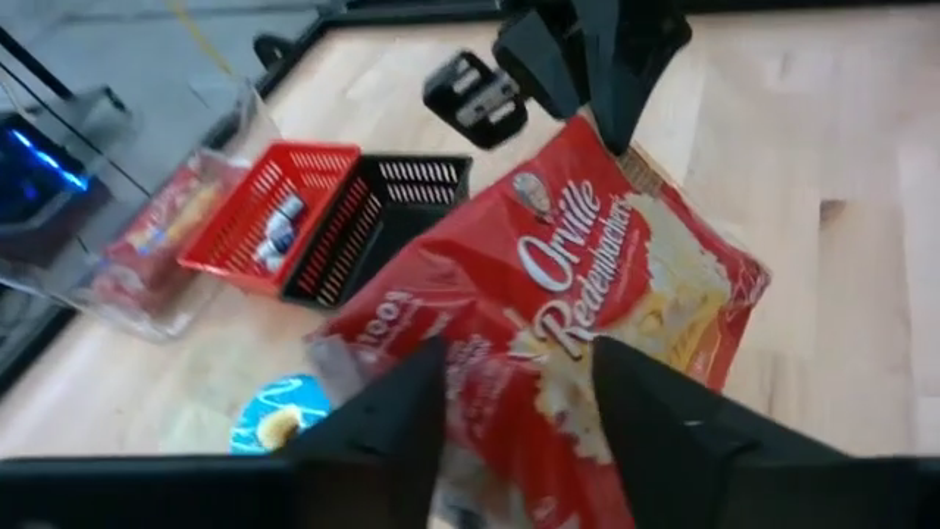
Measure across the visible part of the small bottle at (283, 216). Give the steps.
Physical span ≈ 4.6 cm
Endpoints: (268, 234), (299, 198)
Apparent span = sqrt((299 - 268)^2 + (234 - 198)^2) = 48 px
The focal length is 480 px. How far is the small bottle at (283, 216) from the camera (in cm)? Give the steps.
Distance = focal length * physical span / apparent span = 480 * 4.6 / 48 = 46.0 cm
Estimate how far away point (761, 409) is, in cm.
27.8
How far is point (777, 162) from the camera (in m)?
0.376
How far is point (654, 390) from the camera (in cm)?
7.7
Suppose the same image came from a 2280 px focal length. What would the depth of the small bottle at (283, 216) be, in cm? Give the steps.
Distance = focal length * physical span / apparent span = 2280 * 4.6 / 48 = 218.5 cm
